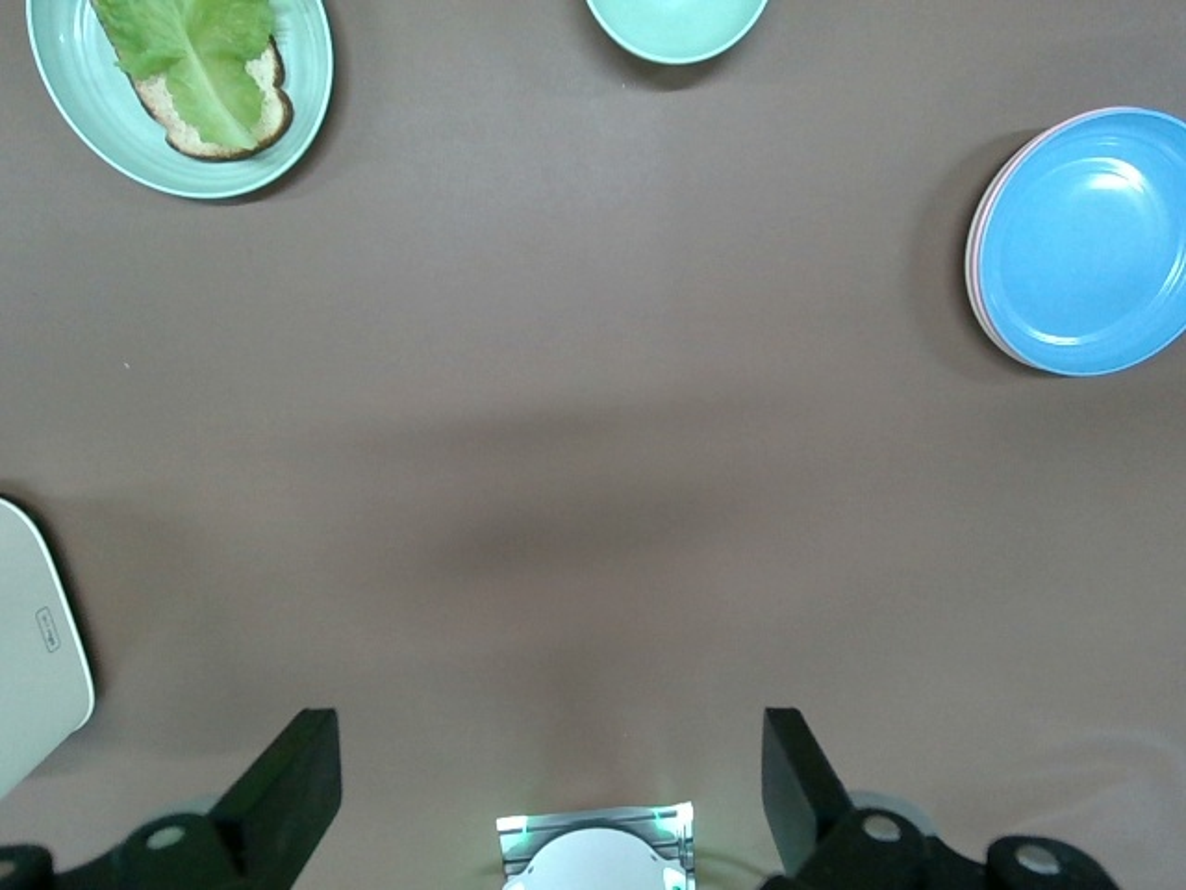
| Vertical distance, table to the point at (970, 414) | 0 centimetres |
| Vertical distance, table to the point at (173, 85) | 3 centimetres |
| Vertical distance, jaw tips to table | 44 centimetres |
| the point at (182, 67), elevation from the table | 3 centimetres |
